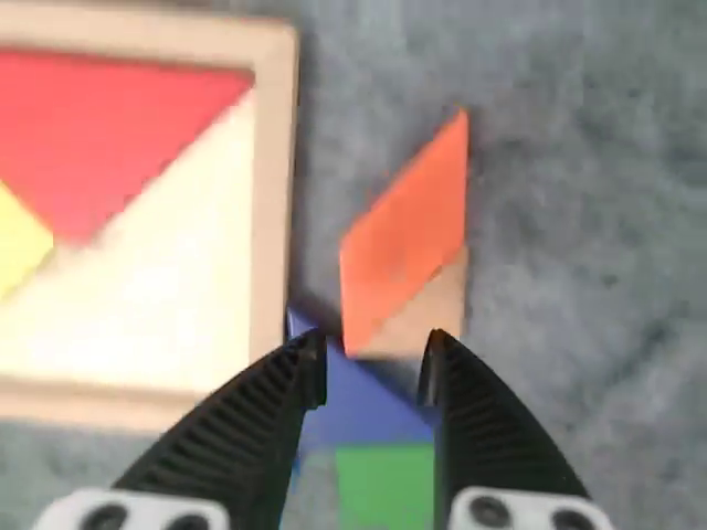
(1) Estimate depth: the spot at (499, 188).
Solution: 140 millimeters
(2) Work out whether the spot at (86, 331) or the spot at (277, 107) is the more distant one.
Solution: The spot at (86, 331)
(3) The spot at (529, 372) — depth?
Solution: 161 millimeters
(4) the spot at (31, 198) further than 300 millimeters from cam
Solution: No
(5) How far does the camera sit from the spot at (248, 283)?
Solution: 149 millimeters
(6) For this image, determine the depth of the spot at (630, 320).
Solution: 153 millimeters
